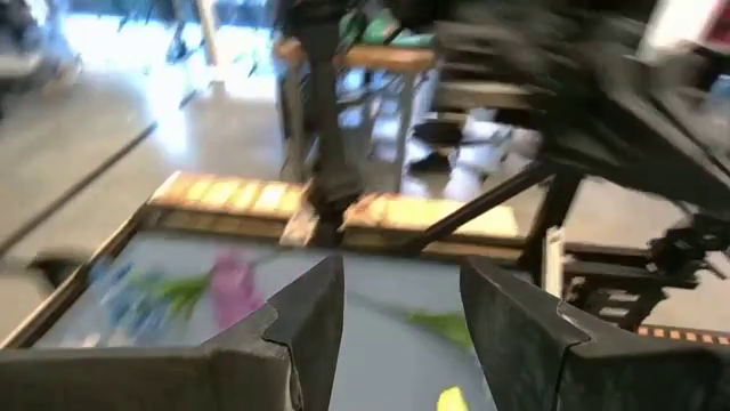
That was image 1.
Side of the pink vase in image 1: left.
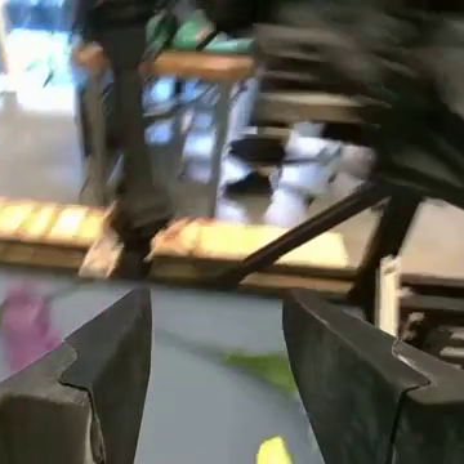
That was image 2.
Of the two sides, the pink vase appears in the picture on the left.
